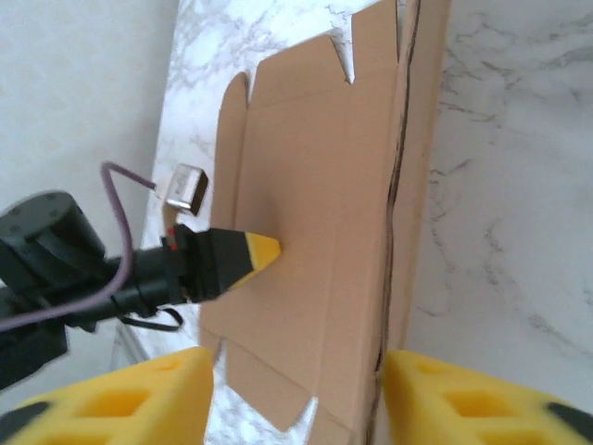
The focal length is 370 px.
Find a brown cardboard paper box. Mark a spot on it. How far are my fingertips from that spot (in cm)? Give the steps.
Where the fingertips would meet: pixel (298, 366), depth ≈ 9.3 cm
Brown cardboard paper box: pixel (316, 157), depth ≈ 33.3 cm
Ahead = object depth - fingertip depth = 33.3 - 9.3 = 24.0 cm
Right of the fingertips ≈ 1.8 cm
Down from the fingertips ≈ -9.8 cm
Straight-line distance = √(ahead² + right² + down²) = √(24.0² + 1.8² + (-9.8)²) = 26.0 cm
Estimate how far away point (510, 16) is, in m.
0.213
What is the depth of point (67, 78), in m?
0.588
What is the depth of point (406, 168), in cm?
26.0
